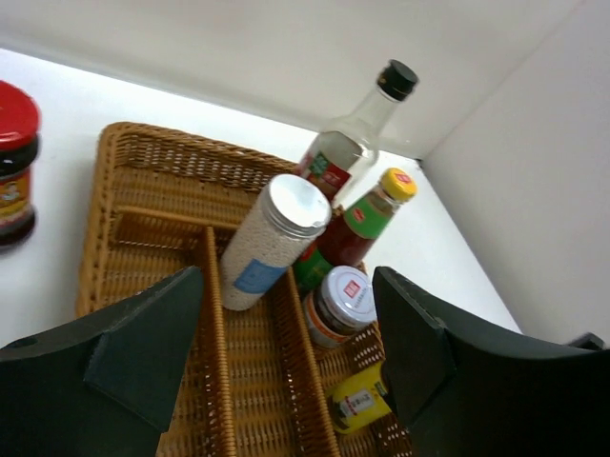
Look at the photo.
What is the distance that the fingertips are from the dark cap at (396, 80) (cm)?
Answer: 23.9 centimeters
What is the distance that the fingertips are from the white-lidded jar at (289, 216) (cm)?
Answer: 14.0 centimeters
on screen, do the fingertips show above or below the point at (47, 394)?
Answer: above
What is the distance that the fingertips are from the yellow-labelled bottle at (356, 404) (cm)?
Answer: 21.8 centimeters
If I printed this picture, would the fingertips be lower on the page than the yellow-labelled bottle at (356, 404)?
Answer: no
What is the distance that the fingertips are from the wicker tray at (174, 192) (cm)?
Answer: 33.0 centimeters
